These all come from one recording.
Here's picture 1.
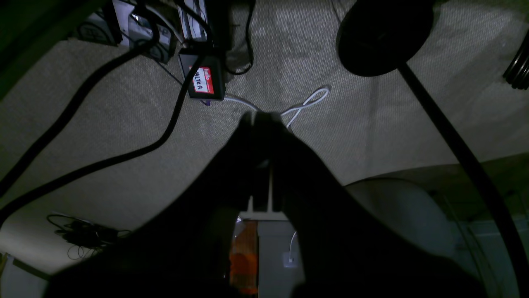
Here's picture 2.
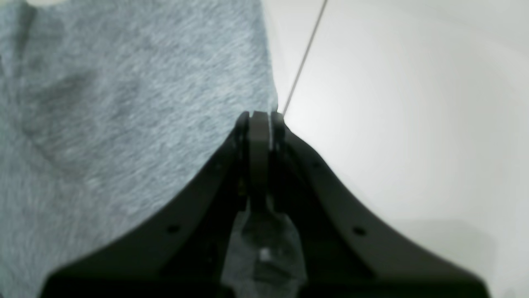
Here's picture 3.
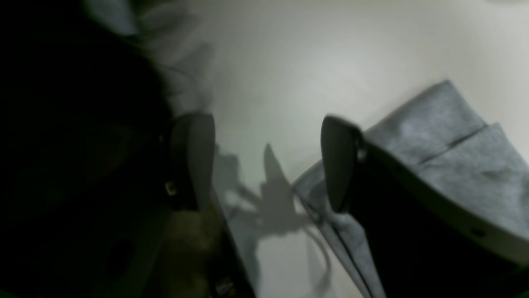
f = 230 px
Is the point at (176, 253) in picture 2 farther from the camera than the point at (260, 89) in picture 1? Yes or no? No.
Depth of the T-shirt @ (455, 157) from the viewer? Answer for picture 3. 0.215m.
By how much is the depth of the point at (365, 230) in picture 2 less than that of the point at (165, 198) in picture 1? 1.188m.
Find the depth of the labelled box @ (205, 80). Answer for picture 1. 0.562m.
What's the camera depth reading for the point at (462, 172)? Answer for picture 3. 0.214m.
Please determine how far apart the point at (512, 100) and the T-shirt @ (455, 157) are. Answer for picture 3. 0.077m.
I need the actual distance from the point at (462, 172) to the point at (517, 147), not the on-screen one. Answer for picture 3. 0.053m.
